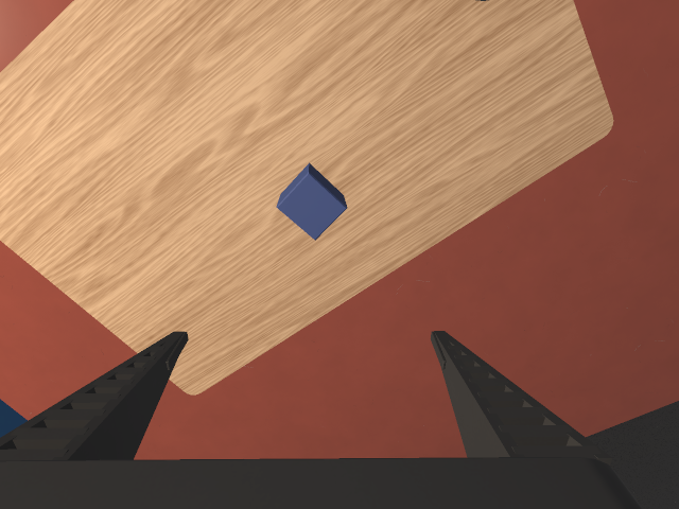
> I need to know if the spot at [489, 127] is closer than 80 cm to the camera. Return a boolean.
true
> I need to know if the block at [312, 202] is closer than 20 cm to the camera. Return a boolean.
false
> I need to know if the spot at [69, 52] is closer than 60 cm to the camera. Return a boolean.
true
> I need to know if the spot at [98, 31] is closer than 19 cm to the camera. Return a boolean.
false
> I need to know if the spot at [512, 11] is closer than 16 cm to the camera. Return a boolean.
false
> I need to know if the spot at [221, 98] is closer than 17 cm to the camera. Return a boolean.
false
